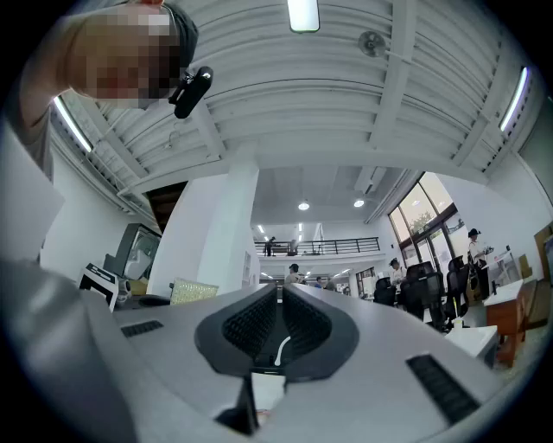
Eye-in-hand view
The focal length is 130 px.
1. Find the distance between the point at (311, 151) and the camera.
Estimated at 49.5in.
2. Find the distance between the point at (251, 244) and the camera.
Estimated at 131.8in.
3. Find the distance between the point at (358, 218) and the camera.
Estimated at 259.5in.
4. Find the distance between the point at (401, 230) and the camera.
Estimated at 183.3in.
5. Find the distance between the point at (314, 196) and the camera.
Estimated at 236.1in.
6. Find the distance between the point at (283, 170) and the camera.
Estimated at 196.5in.
